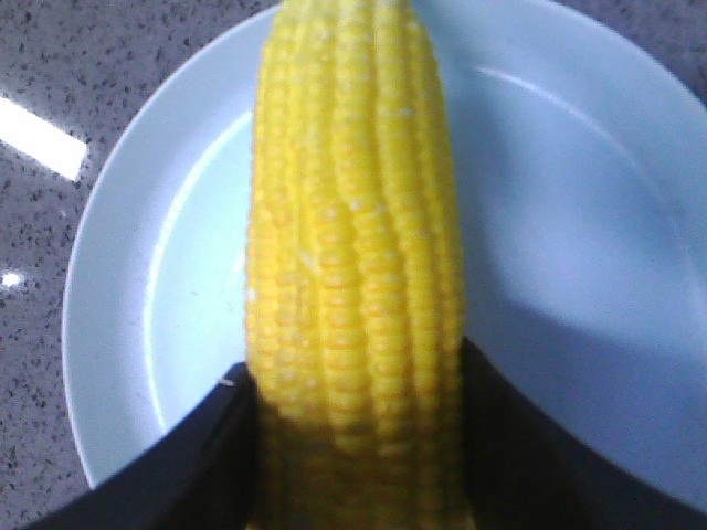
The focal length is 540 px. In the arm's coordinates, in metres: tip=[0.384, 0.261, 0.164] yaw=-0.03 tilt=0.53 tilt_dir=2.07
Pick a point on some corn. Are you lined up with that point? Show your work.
Corn: at (355, 306)
Where the gripper would land: (364, 401)
Offset right in the image ≈ 0.002 m
Offset up in the image ≈ 0.020 m
Image right, in the arm's axes = (cos(yaw), sin(yaw)) = (cos(-0.03), sin(-0.03)) = (1.000, -0.030)
Image up, in the arm's axes = (-sin(yaw), cos(yaw)) = (0.030, 1.000)
Move = offset right × image right + offset up × image up = 0.002 × (1.000, -0.030) + 0.020 × (0.030, 1.000) = (0.003, 0.020) m
Goal = tip + move = (0.384, 0.261) + (0.003, 0.020) = (0.387, 0.281) m
Length of the move = √(0.003² + 0.020²) = 0.02022 m
Lined up (within 0.02 m)? 0.02022 ≥ 0.02, so no
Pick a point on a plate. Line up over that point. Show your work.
Plate: at (580, 140)
Where the gripper would land: (364, 401)
Offset right in the image ≈ 0.048 m
Offset up in the image ≈ 0.060 m
Image right, in the arm's axes = (cos(yaw), sin(yaw)) = (cos(-0.03), sin(-0.03)) = (1.000, -0.030)
Image up, in the arm's axes = (-sin(yaw), cos(yaw)) = (0.030, 1.000)
Move = offset right × image right + offset up × image up = 0.048 × (1.000, -0.030) + 0.060 × (0.030, 1.000) = (0.050, 0.059) m
Goal = tip + move = (0.384, 0.261) + (0.050, 0.059) = (0.434, 0.320) m
Length of the move = √(0.050² + 0.059²) = 0.077 m
Lined up before moving (within 0.02 m)? 0.077 ≥ 0.02, so no
